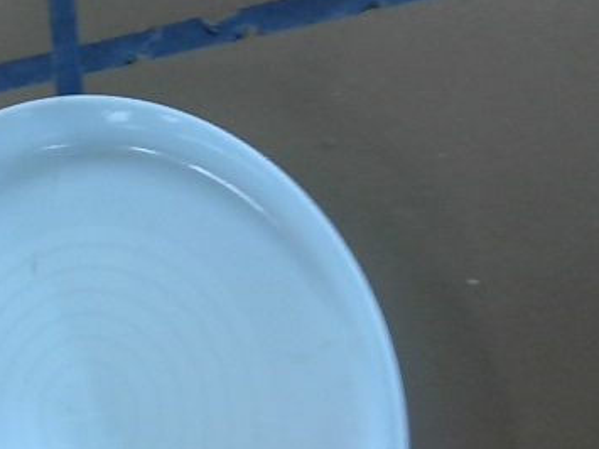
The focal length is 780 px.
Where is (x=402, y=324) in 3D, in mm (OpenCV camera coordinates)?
(27, 27, 215)

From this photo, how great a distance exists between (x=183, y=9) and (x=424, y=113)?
8.1 centimetres

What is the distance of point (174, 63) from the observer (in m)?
0.238

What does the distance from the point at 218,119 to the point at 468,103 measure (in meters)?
0.071

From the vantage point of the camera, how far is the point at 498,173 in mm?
216

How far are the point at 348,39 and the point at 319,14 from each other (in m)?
0.012

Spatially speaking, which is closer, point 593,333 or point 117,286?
point 593,333

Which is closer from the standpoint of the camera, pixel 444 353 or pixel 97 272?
pixel 444 353

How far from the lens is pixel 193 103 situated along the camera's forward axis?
235 millimetres

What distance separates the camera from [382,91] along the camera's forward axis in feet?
0.734

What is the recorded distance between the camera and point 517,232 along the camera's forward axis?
213 millimetres

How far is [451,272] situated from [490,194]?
0.023m

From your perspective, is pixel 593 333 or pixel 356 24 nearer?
pixel 593 333

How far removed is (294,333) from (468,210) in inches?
2.27

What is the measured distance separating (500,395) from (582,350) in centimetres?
2.3

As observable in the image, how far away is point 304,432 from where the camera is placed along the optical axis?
0.214m

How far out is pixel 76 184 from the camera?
0.235 meters

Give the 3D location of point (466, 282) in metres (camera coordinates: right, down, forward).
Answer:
(0.044, 0.015, 0.214)

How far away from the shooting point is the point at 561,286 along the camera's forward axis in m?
0.210

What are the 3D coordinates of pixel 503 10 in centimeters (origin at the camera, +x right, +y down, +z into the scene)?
(5.5, -5.9, 22.0)

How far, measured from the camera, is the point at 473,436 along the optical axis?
209 mm
